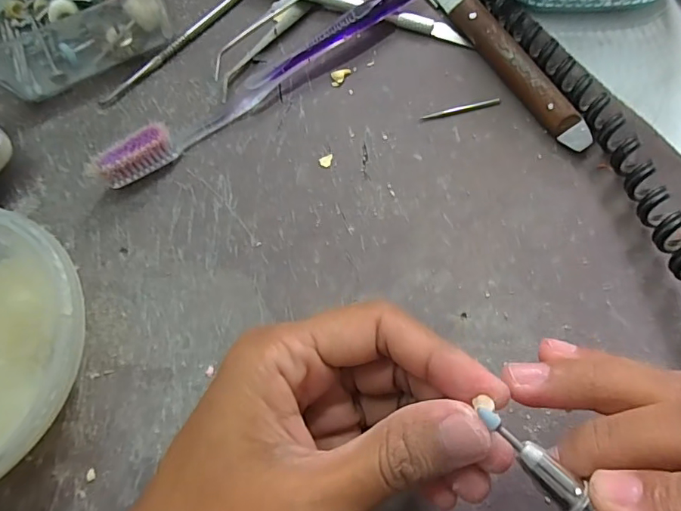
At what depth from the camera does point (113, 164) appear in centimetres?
21.7

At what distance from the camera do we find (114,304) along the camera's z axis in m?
0.22

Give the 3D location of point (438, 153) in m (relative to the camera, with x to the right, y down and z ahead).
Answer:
(0.049, -0.051, 0.231)

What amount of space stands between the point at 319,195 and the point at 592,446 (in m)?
0.15

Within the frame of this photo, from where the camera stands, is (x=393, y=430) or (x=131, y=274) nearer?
(x=393, y=430)

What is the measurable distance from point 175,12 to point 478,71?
169mm

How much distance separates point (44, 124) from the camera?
0.806 feet

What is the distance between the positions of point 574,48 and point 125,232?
0.25 metres

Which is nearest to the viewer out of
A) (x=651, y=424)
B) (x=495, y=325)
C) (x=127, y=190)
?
(x=651, y=424)

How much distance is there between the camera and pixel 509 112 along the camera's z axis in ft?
0.77

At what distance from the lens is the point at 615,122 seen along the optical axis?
21.0 cm

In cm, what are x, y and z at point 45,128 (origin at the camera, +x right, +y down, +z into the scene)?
(-14.7, -6.4, 24.5)

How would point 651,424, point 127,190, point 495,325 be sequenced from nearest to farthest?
point 651,424, point 495,325, point 127,190

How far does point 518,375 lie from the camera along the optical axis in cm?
14.3

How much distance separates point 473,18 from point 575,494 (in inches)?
8.52

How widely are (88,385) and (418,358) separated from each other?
0.466ft

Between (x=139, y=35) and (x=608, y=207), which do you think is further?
(x=139, y=35)

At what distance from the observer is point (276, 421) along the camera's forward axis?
5.89 inches

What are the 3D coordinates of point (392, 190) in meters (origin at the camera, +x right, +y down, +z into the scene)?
(0.025, -0.031, 0.227)

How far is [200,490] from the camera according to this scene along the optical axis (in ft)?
0.46

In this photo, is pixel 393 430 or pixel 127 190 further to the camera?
pixel 127 190

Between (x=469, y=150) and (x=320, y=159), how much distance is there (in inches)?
2.90

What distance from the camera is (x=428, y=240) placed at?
21.9cm
